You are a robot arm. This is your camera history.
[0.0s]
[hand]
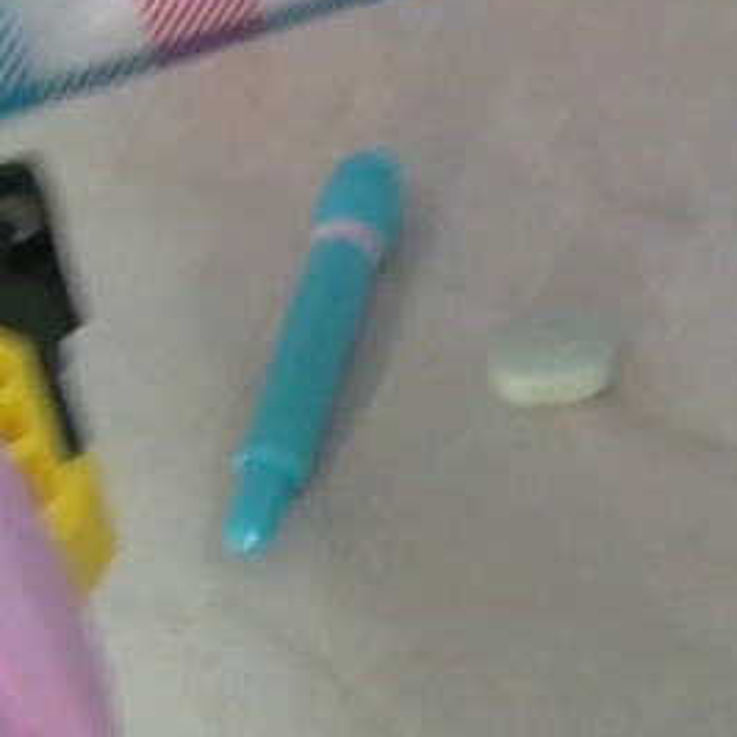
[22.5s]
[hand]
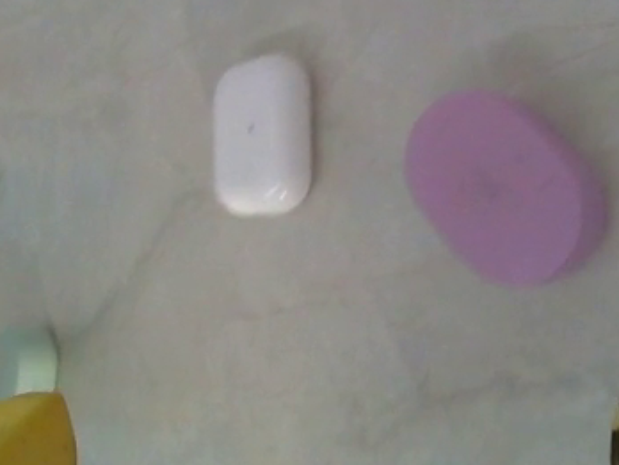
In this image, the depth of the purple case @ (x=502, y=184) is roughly 184 mm.
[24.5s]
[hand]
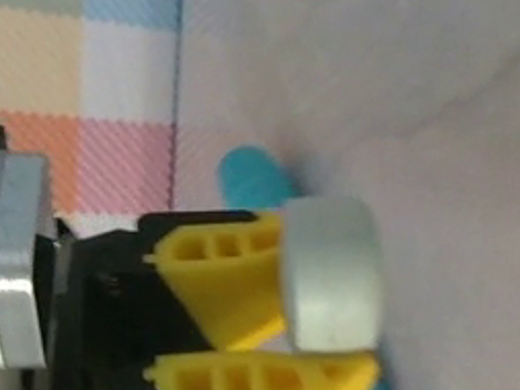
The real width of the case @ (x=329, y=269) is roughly 27 mm.
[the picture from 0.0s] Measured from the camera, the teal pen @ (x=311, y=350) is 502 mm away.
